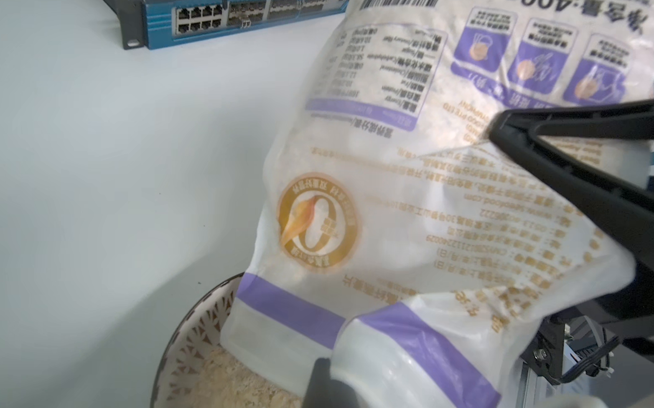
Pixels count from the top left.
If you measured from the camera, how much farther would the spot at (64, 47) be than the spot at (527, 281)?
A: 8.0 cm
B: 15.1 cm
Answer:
B
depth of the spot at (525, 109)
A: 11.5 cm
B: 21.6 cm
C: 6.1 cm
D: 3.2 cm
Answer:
A
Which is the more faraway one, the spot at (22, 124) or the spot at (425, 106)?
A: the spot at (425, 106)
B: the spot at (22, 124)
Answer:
B
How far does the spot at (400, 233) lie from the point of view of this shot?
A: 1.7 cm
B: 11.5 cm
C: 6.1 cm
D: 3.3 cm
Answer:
B
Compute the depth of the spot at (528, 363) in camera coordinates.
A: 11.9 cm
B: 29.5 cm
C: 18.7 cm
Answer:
B
